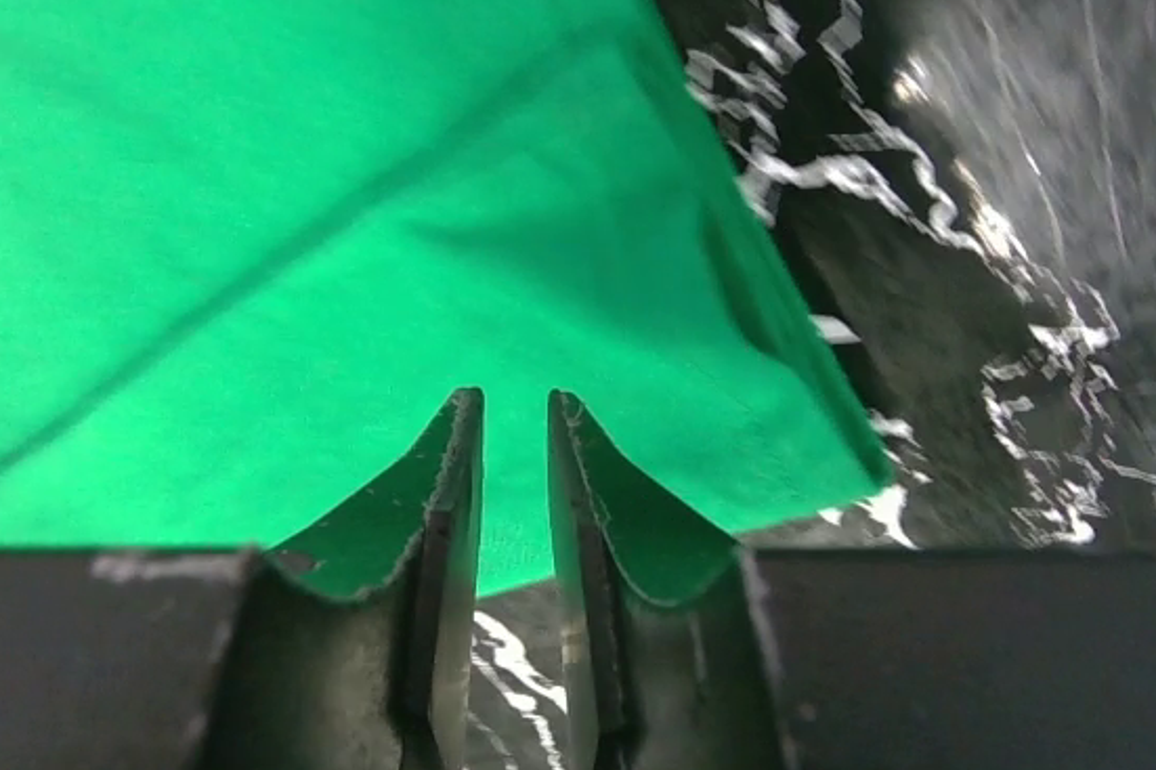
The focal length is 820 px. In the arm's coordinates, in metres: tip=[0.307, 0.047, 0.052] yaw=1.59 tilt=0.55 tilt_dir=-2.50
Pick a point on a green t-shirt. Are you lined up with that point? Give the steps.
Green t-shirt: pixel (273, 124)
Going straight down, the gripper lands at: (575, 317)
Offset right in the picture ≈ -0.070 m
Offset up in the picture ≈ 0.039 m
Picture right, in the arm's axes = (cos(yaw), sin(yaw)) = (cos(1.59), sin(1.59)) = (-0.019, 1.000)
Picture up, in the arm's axes = (-sin(yaw), cos(yaw)) = (-1.000, -0.019)
Move = offset right × picture right + offset up × picture up = -0.070 × (-0.019, 1.000) + 0.039 × (-1.000, -0.019) = (-0.038, -0.071) m
Goal = tip + move = (0.307, 0.047) + (-0.038, -0.071) = (0.269, -0.024) m
Distance to move = √((-0.038)² + (-0.071)²) = 0.081 m
Lined up (within 0.02 m)? 0.081 ≥ 0.02, so no
